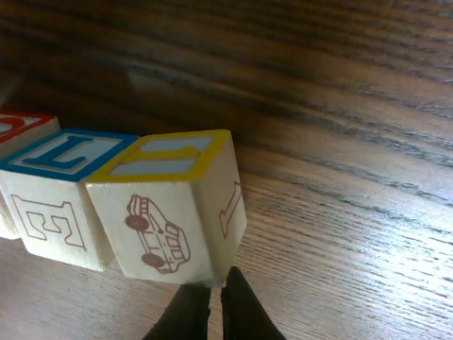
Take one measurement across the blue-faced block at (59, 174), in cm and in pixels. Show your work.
Physical size ~ 4.1 cm
Opposite edges: (44, 256), (69, 129)
Apparent size = sqrt((69 - 44)**2 + (256 - 129)**2) = 129 px
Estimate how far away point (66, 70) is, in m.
0.096
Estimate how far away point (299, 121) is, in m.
0.081
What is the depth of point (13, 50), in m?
0.098
